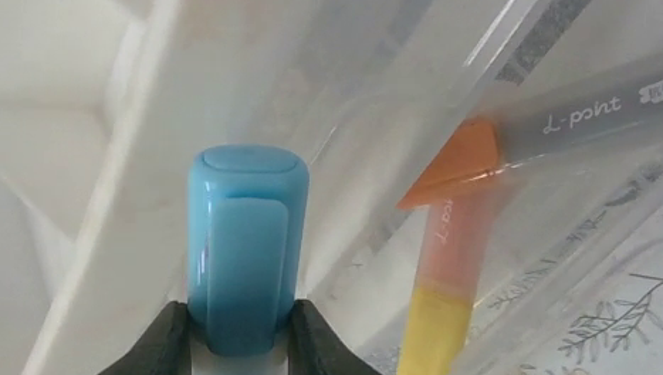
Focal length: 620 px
Measured from the camera, the closer of the surface at (560,243) and the surface at (656,100) is the surface at (656,100).
The camera sees the surface at (251,364) at a depth of 137 millimetres.
The surface at (662,16) is at a depth of 225 millimetres.
The surface at (349,95) and the surface at (662,16) are 119 millimetres apart.
Of the two, the surface at (361,176) and the surface at (491,22), the farther is the surface at (361,176).
The surface at (349,95) has a depth from the camera of 177 millimetres.
